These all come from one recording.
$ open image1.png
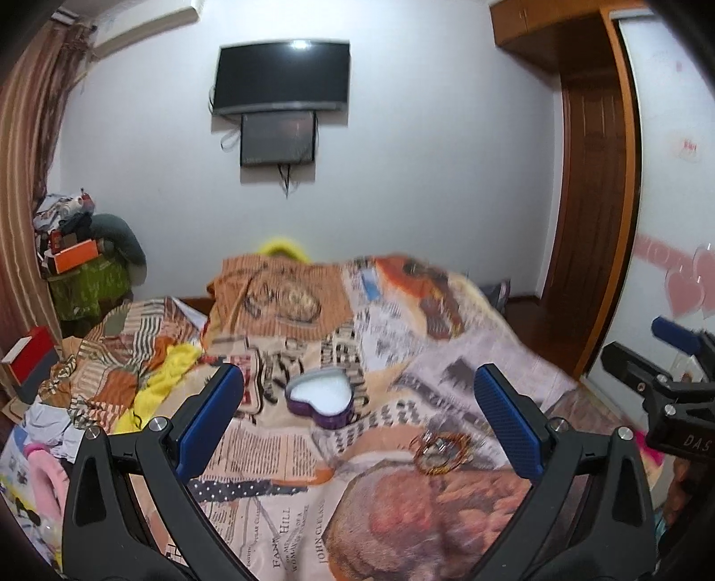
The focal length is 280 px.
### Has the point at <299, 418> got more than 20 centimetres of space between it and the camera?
Yes

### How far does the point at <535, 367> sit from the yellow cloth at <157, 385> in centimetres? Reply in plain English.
69.6 centimetres or so.

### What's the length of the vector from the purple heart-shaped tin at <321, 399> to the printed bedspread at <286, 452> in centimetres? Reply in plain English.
My estimate is 9.5 centimetres.

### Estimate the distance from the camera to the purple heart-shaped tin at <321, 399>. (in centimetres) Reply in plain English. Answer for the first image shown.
The depth is 36.1 centimetres.

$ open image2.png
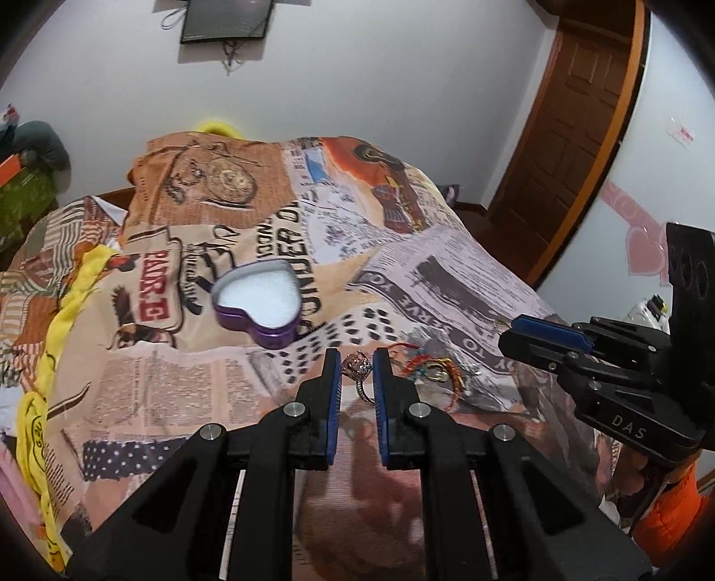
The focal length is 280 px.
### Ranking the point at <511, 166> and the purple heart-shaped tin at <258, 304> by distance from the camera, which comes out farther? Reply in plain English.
The point at <511, 166> lies farther out.

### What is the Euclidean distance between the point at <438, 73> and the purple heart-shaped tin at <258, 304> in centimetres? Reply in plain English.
The distance is about 168.4 centimetres.

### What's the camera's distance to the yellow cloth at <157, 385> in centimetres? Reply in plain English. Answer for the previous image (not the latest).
38.9 centimetres or so.

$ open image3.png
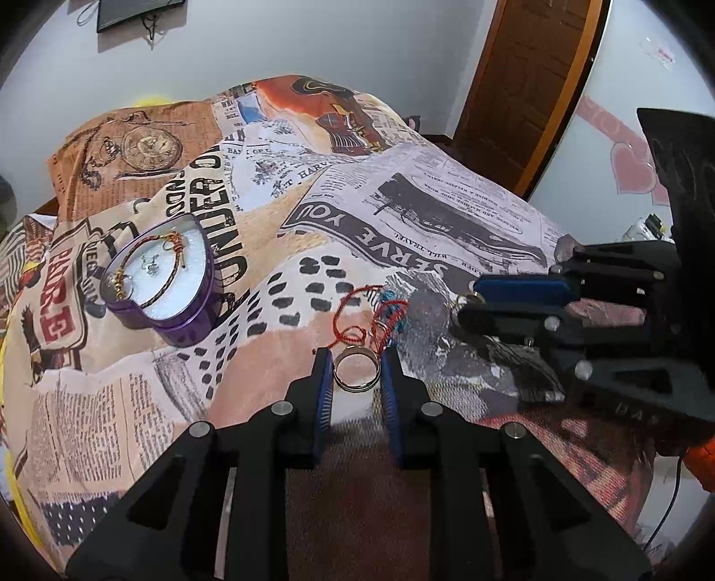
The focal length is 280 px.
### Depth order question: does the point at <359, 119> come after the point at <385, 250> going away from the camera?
Yes

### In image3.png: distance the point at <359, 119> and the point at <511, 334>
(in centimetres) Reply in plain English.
About 53.0 centimetres apart.

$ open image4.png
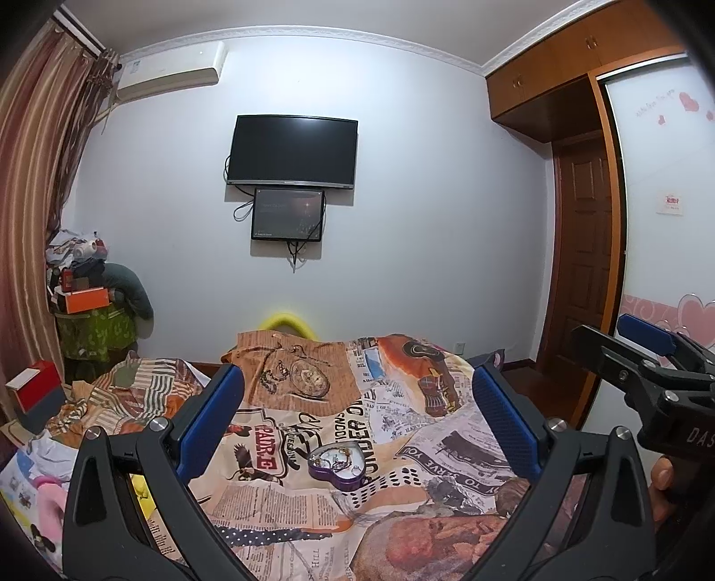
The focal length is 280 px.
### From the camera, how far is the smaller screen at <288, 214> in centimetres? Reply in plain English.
142.3 centimetres or so.

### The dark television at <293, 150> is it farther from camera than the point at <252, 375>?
Yes

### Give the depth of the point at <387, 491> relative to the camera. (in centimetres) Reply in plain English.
It's about 31.4 centimetres away.

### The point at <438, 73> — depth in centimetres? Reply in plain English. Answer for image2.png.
That's 120.1 centimetres.

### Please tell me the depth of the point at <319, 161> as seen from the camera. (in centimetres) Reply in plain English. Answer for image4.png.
The depth is 141.2 centimetres.

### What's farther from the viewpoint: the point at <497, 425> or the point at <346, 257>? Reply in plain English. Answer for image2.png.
The farther one is the point at <346, 257>.

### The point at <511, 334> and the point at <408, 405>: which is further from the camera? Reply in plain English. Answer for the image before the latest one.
The farther one is the point at <511, 334>.

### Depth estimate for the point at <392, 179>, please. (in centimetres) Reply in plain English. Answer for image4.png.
158.9 centimetres or so.

